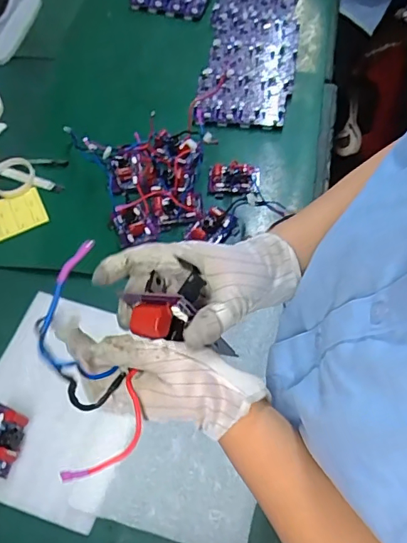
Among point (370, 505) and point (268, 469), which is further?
point (268, 469)

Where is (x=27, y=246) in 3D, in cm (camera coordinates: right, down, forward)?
(-33.9, -3.7, 91.6)

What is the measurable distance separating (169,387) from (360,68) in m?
1.60

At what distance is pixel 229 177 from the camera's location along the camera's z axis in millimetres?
942

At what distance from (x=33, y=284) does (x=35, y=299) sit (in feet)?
0.13

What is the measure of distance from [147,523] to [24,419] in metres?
0.25

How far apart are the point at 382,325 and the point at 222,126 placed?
858 millimetres

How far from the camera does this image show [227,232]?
0.88 meters

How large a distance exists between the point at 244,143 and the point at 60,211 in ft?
1.31

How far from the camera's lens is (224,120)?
3.466ft

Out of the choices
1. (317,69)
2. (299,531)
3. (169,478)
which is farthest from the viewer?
(317,69)

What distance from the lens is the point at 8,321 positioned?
820 millimetres

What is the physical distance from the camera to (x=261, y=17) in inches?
47.72

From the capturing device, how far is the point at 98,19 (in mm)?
1379

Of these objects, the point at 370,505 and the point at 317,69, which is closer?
the point at 370,505

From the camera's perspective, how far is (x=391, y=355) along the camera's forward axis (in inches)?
9.62

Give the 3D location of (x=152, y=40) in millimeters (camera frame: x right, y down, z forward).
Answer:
(-123, -541, 1250)

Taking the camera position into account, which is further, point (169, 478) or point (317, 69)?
point (317, 69)

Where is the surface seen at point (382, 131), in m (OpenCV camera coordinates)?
(0.672, -0.496, 1.844)

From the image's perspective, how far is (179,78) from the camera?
1.26m

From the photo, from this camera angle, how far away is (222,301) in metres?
0.34

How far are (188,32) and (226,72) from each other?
23.5 centimetres

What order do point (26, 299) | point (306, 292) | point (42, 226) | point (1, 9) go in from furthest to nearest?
point (1, 9) → point (42, 226) → point (26, 299) → point (306, 292)
